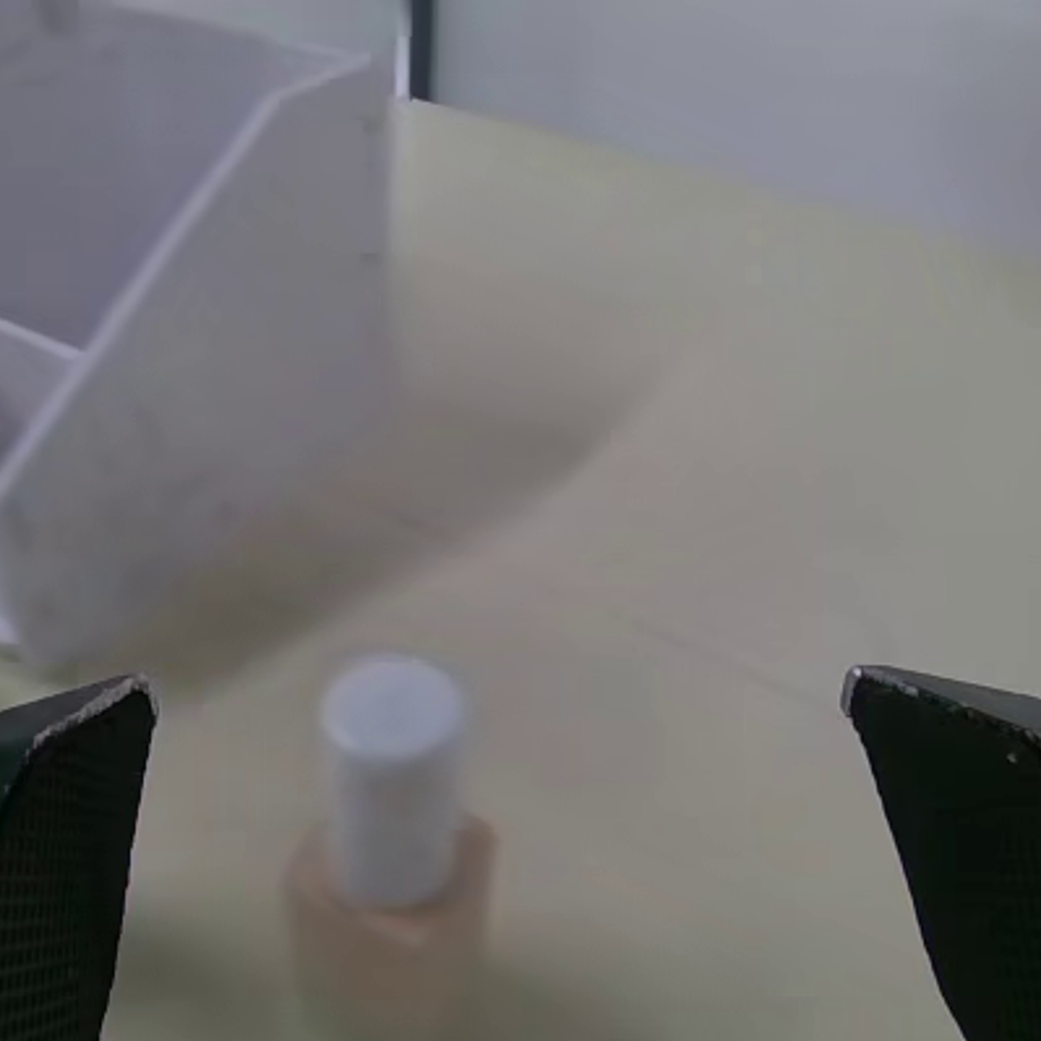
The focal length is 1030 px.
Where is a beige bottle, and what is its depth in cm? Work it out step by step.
Position in the image: (387, 888)
Opposite edges: (298, 854), (488, 877)
Apparent size = sqrt((488 - 298)^2 + (877 - 854)^2) = 191 px
Actual size ≈ 3.7 cm
Depth = focal length * actual size / apparent size = 1030 * 3.7 / 191 = 20.0 cm
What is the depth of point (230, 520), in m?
0.358
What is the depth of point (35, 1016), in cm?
6.9
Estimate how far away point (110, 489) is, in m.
0.303
